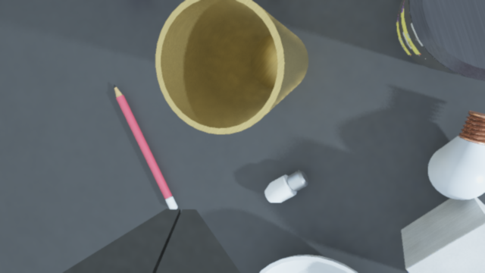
What's the left-right and up-down distance between where the gripper is pointing and the cup, in inches? 0.2 inches right, 0.6 inches up
How much space is there between your fingertips and the pen, in inches? roughly 8.6 inches
Is the gripper going to be short of the cup even after moving 10 inches in the direction it points? no
